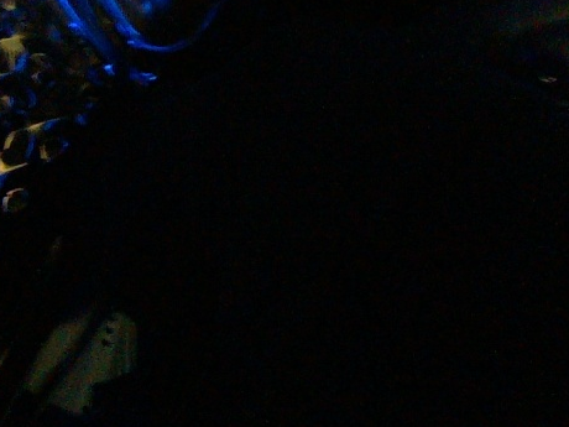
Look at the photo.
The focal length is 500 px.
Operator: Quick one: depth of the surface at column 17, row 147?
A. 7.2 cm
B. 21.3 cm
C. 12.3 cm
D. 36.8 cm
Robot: B. 21.3 cm
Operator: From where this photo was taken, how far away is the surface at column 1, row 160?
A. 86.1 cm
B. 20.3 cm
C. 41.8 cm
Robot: B. 20.3 cm
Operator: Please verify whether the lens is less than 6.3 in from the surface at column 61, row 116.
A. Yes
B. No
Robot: B. No
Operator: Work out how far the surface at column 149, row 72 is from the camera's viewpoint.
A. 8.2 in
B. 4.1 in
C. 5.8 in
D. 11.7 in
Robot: D. 11.7 in
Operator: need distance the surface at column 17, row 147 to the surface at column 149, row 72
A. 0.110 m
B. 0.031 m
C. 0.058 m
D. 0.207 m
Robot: A. 0.110 m
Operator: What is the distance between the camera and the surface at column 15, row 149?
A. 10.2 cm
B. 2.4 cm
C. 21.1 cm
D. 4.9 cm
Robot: C. 21.1 cm
